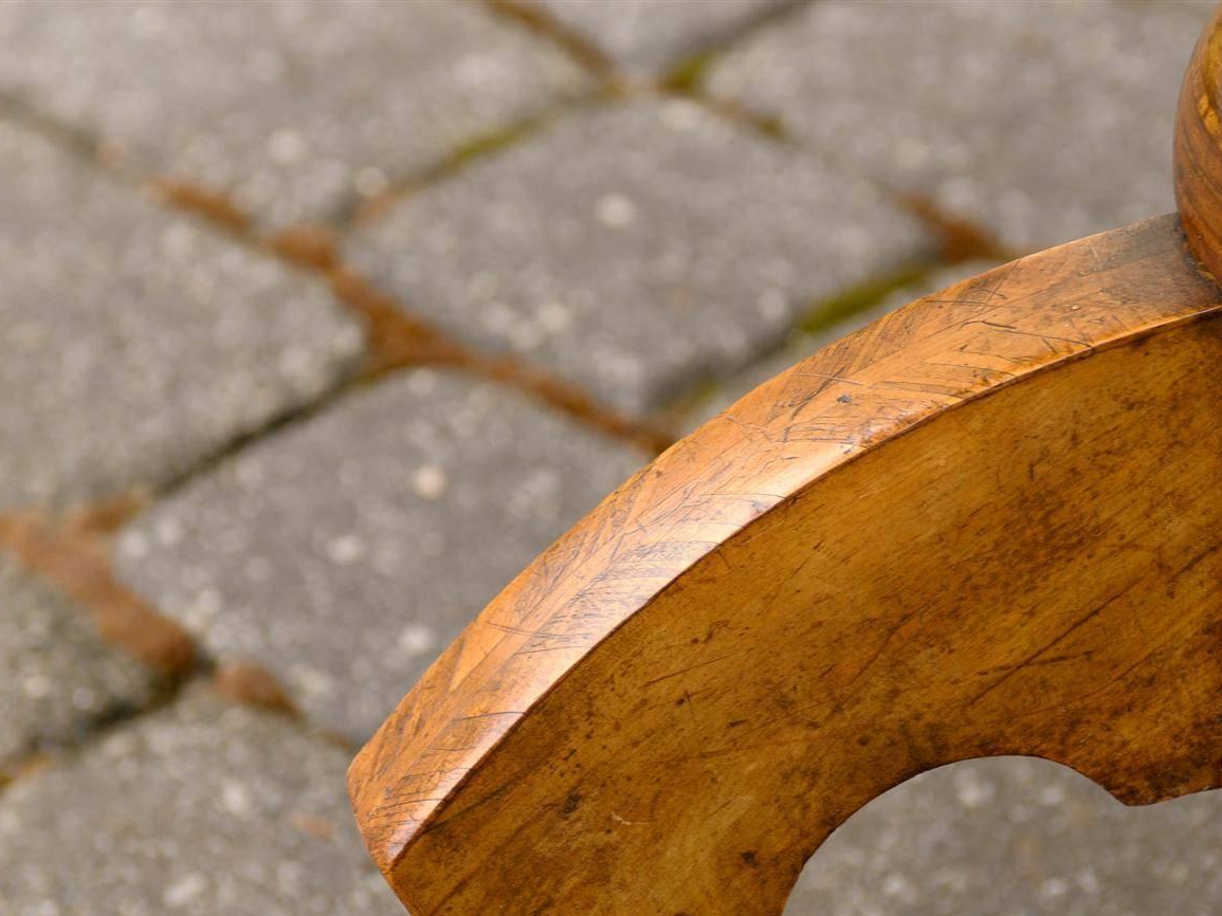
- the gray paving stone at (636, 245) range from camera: 46.3 inches
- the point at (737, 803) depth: 29.1 inches
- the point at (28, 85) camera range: 49.8 inches
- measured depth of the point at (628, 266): 46.0 inches
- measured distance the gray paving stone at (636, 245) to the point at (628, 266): 0.5 inches
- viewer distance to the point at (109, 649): 40.5 inches
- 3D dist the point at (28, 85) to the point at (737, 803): 24.7 inches
